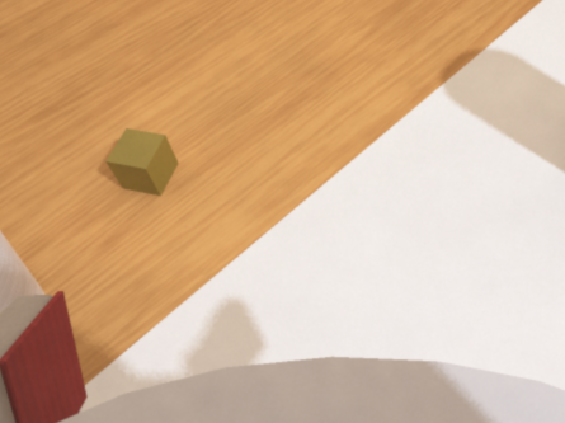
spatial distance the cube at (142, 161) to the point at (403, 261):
6 inches
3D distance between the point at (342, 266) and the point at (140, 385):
5 inches
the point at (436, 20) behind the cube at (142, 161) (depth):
3 inches
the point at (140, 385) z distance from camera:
11 inches
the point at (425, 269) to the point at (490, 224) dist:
2 inches
